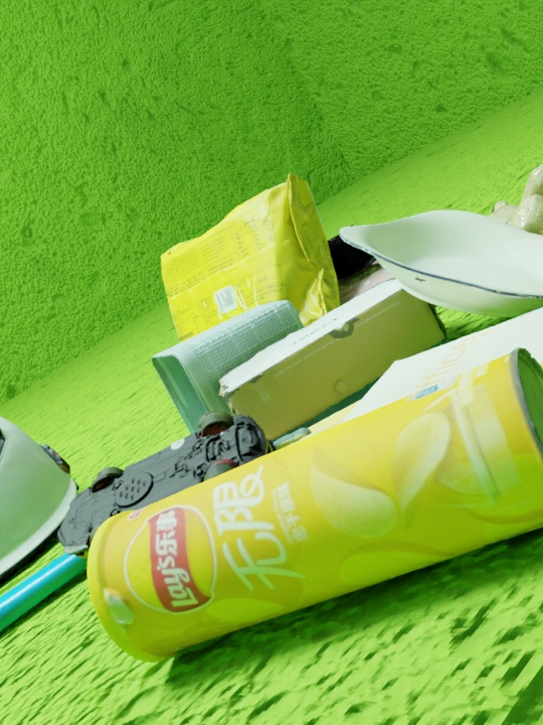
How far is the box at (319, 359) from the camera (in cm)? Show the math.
Edges: (235, 413), (428, 304)
Real size ≈ 16.7 cm
Apparent size = √((428 - 235)² + (413 - 304)²) = 222 px
Focal length ≈ 920 px
Depth = focal length · real size / apparent size = 920 · 16.7 / 222 = 69.2 cm
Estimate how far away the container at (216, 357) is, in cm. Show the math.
Edges: (169, 396), (302, 324)
Real size ≈ 12.7 cm
Apparent size = √((302 - 169)² + (396 - 324)²) = 151 px
Depth = focal length · real size / apparent size = 920 · 12.7 / 151 = 77.4 cm
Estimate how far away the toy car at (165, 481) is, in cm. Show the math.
Edges: (58, 536), (258, 426)
Real size ≈ 15.2 cm
Apparent size = √((258 - 58)² + (536 - 426)²) = 228 px
Depth = focal length · real size / apparent size = 920 · 15.2 / 228 = 61.3 cm
